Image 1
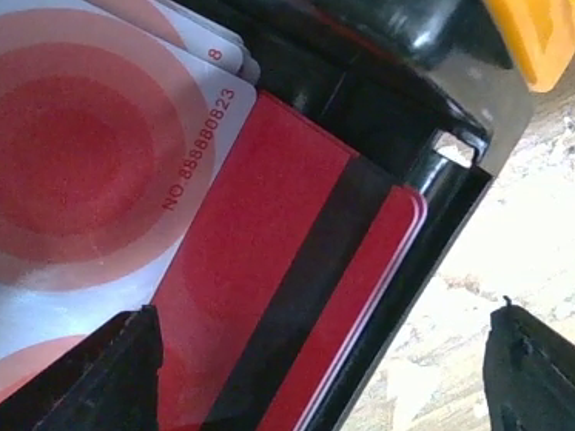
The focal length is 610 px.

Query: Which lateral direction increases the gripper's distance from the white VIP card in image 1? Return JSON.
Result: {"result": "right"}
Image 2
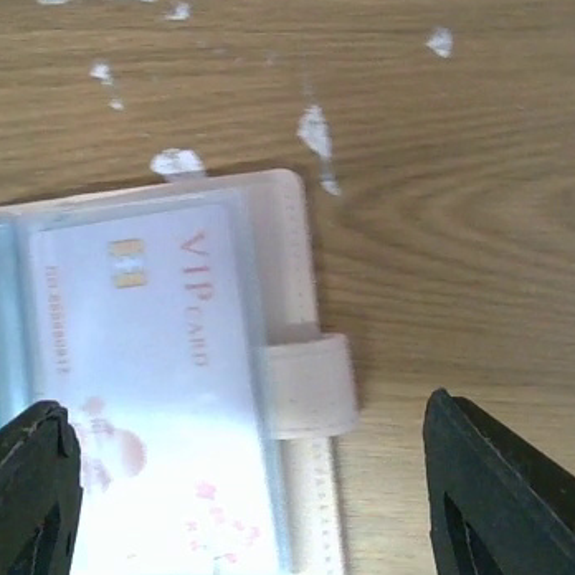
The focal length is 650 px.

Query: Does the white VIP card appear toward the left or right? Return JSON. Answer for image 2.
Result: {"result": "left"}
